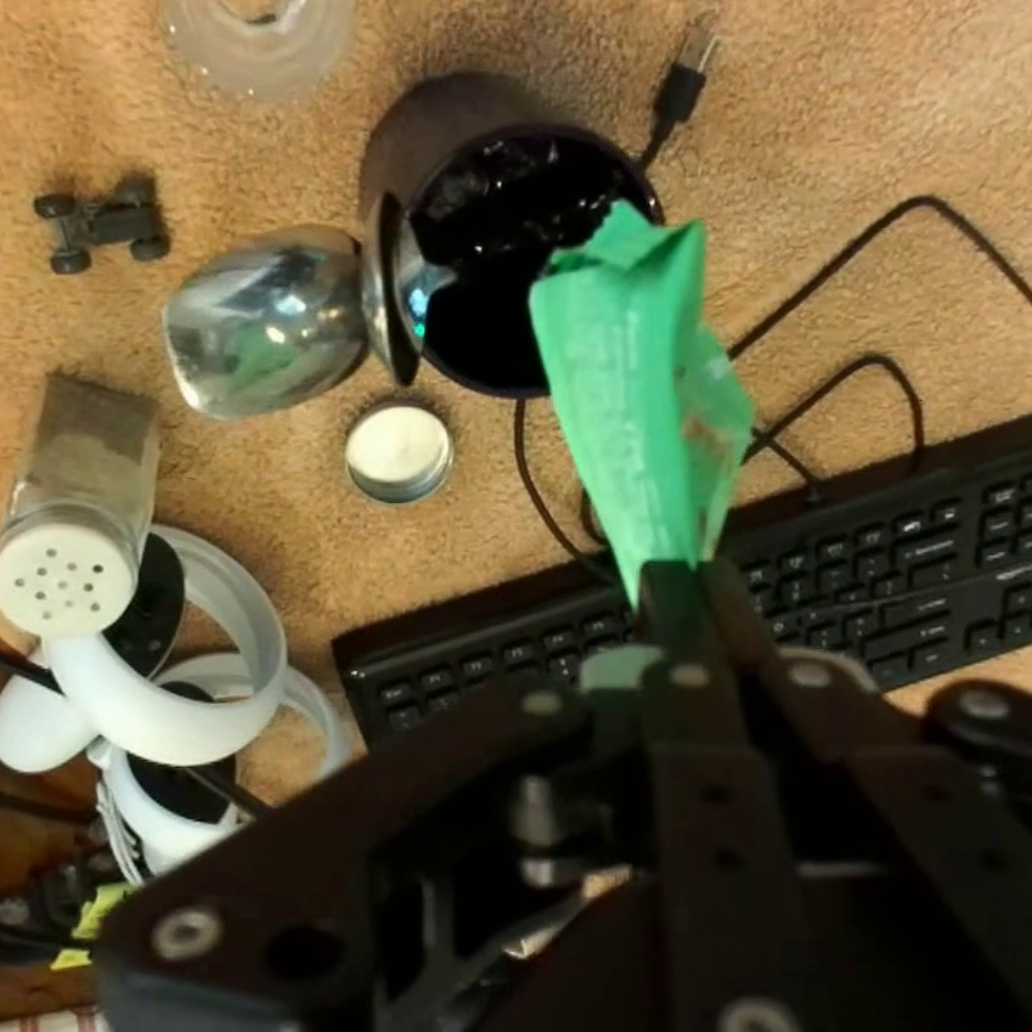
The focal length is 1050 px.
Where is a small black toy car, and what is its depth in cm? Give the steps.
Position in the image: (116, 220)
Edge pixels: (57, 236), (160, 214)
Size in the image = sqrt((160 - 57)**2 + (236 - 214)**2) = 105 px
Real size ~ 3.5 cm
Depth = focal length * real size / size in the image = 1050 * 3.5 / 105 = 35.0 cm
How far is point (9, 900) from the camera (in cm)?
50.0
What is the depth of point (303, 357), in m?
0.23
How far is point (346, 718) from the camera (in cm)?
48.9
